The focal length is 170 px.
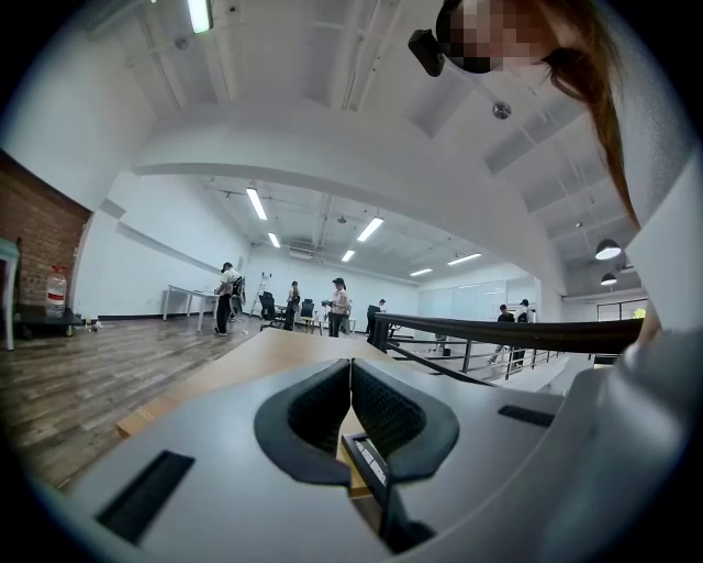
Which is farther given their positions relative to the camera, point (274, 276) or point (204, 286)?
point (274, 276)

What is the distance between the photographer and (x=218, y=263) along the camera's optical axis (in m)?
4.14

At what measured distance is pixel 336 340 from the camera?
123.2 cm

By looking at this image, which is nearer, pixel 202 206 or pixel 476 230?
pixel 476 230

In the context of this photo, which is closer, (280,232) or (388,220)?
(388,220)

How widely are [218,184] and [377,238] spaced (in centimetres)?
466.0

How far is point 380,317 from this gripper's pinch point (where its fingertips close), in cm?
136.0

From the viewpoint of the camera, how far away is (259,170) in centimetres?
136.6

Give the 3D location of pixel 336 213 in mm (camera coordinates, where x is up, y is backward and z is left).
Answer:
(1728, -4206, 381)

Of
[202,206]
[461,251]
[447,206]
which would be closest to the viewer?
[447,206]

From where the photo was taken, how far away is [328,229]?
5210mm

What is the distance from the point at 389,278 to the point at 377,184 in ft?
16.43

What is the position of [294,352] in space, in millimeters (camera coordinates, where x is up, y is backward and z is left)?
(-362, -757, 277)

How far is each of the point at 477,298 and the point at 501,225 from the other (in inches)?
124.45

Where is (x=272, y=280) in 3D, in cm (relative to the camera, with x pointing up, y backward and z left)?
(-6.6, -574.6, 285.8)

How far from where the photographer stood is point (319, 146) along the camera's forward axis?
147.6 centimetres

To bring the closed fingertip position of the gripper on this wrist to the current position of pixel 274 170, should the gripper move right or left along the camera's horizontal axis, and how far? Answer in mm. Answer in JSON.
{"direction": "left", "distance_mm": 763}

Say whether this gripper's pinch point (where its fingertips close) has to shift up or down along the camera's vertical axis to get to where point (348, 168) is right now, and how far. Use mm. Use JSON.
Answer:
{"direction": "up", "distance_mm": 1197}

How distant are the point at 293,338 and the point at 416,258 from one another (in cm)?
572.3

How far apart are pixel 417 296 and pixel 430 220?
4965 mm

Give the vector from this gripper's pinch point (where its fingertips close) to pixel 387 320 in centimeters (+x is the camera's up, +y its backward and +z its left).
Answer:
(-28.1, -118.8, -28.3)

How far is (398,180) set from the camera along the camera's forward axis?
1.67 metres

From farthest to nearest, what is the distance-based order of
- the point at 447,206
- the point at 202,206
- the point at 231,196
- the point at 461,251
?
1. the point at 461,251
2. the point at 231,196
3. the point at 202,206
4. the point at 447,206

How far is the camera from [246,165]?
1.29m

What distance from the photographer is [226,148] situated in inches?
48.49

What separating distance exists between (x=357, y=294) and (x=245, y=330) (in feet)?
12.66

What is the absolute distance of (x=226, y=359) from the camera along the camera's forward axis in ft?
1.54
